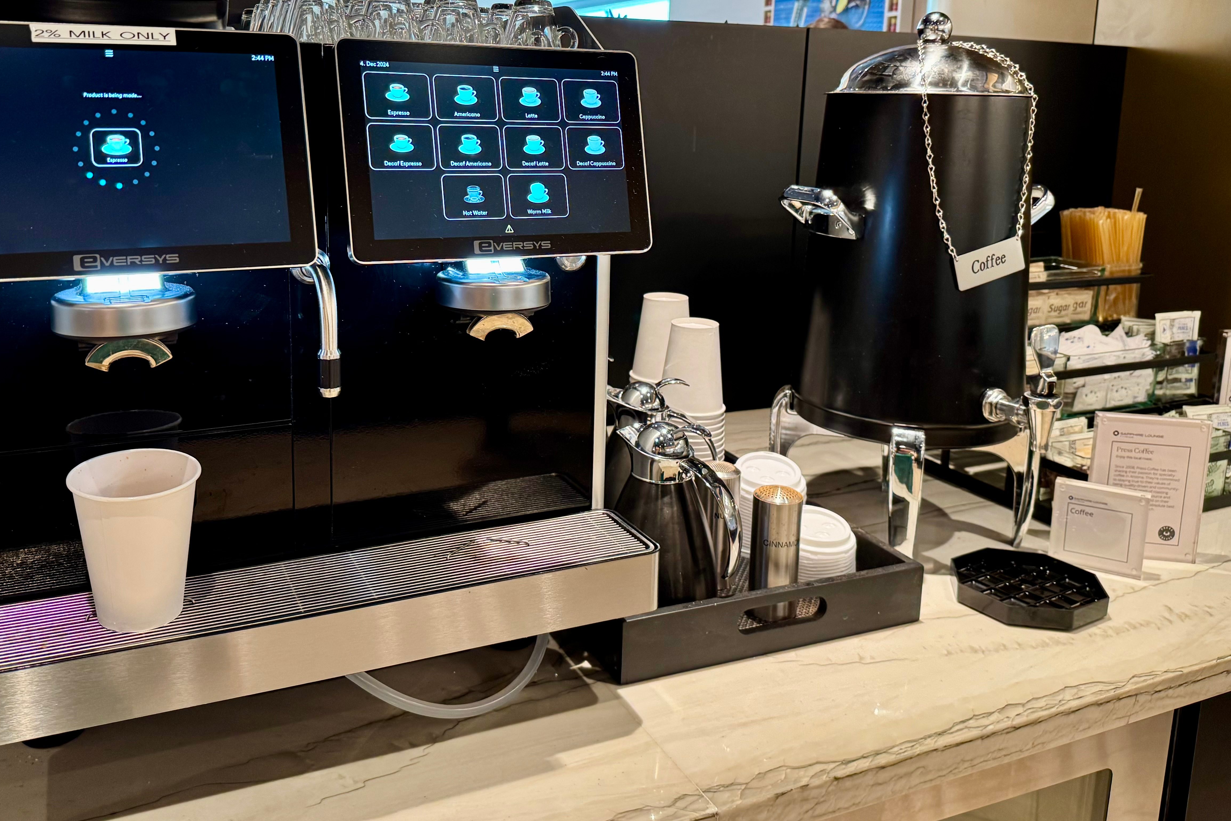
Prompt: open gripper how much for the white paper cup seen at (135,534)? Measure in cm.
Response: Approximately 7.0 centimeters.

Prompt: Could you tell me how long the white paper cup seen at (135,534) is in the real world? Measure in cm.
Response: Approximately 11.9 centimeters.

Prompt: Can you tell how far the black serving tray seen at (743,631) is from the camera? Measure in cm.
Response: Approximately 106.8 centimeters.

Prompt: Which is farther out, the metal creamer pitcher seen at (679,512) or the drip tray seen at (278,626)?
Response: The metal creamer pitcher.

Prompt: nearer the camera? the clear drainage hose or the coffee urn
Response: The clear drainage hose.

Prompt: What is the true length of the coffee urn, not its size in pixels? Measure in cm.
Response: Approximately 50.0 centimeters.

